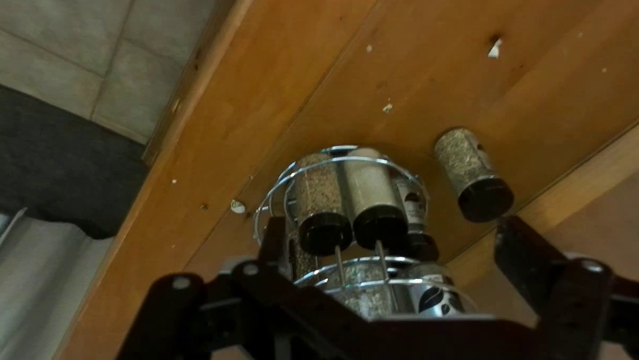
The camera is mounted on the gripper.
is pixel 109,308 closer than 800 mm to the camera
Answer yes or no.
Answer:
Yes
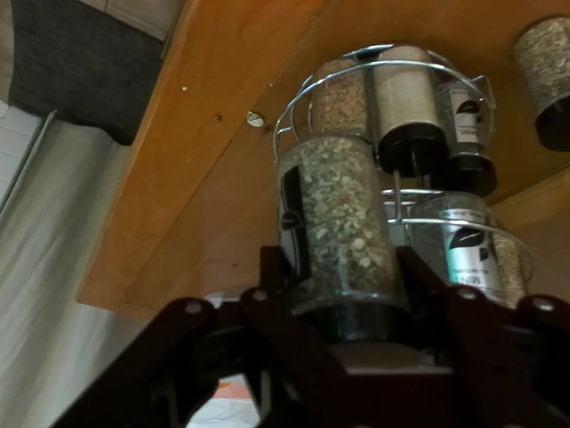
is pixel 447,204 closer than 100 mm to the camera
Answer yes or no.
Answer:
No
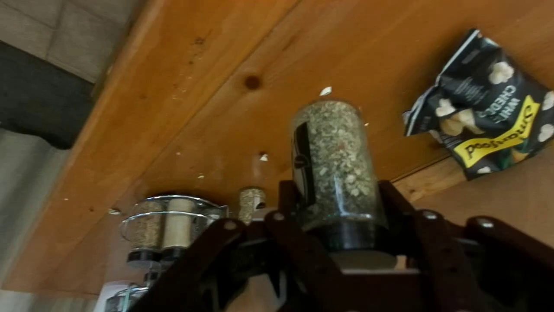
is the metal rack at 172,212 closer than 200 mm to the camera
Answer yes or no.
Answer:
No
